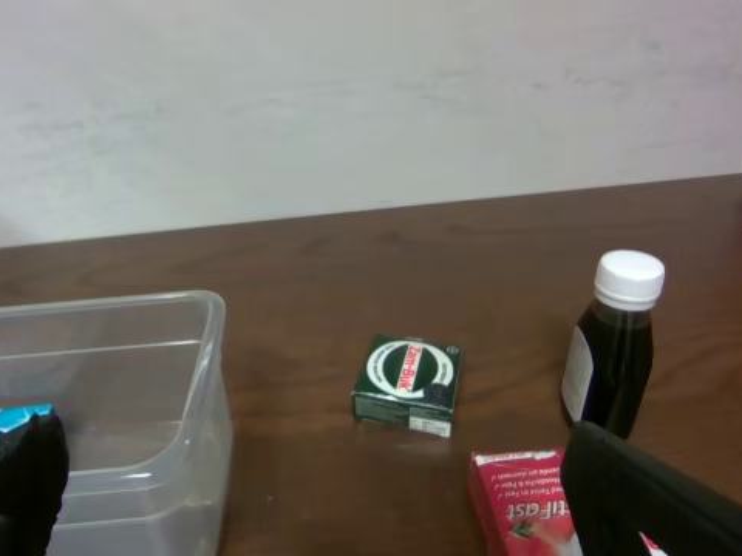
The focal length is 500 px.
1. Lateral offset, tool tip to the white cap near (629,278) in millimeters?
156 mm to the right
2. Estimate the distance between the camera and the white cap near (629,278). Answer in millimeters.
247 mm
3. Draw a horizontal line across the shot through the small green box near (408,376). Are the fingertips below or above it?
below
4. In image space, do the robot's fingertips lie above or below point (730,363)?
below
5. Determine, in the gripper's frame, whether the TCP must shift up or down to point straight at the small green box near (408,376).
down
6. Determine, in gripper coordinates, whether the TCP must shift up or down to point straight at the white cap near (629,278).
down
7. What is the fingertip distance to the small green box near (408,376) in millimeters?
237 mm
